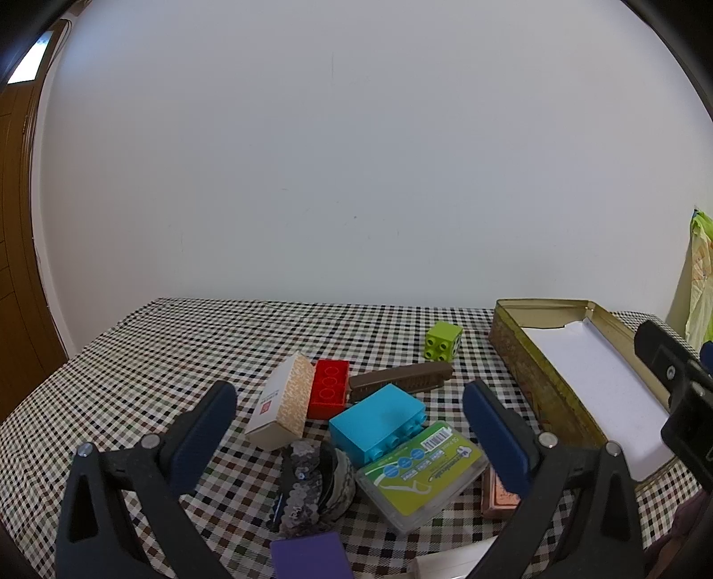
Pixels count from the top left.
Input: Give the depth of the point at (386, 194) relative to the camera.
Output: Roughly 34.9 centimetres
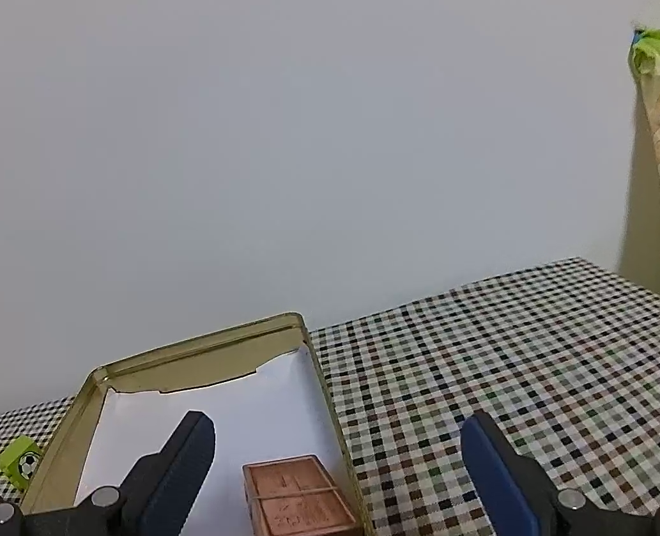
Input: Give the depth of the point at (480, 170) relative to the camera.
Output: Roughly 36.6 centimetres
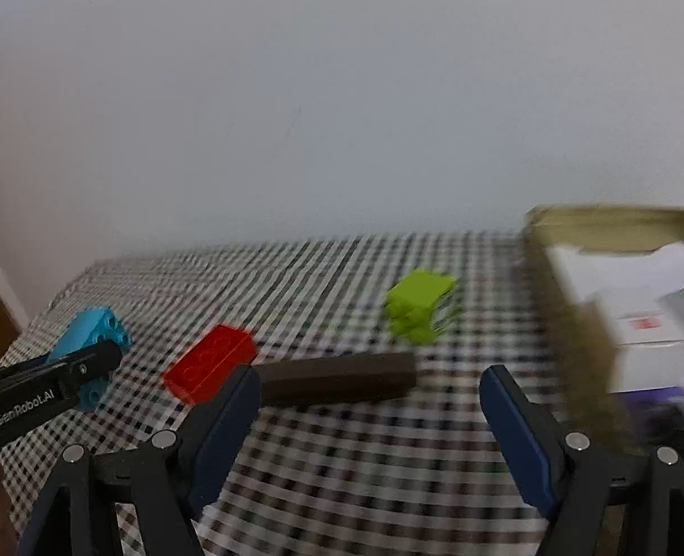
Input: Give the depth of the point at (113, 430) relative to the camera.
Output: Roughly 18.4 centimetres
